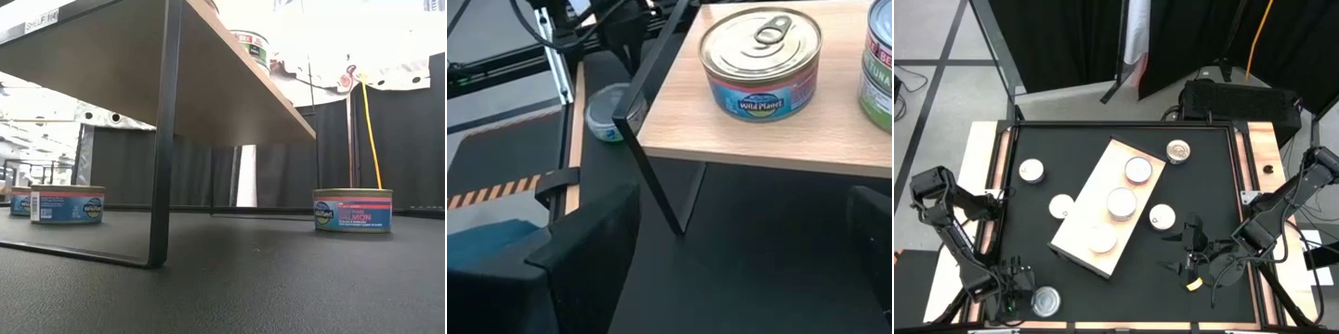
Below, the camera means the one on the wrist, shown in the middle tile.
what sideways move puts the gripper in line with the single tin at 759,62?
right 2.0 cm
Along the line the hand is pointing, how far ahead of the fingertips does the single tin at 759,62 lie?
14.5 cm
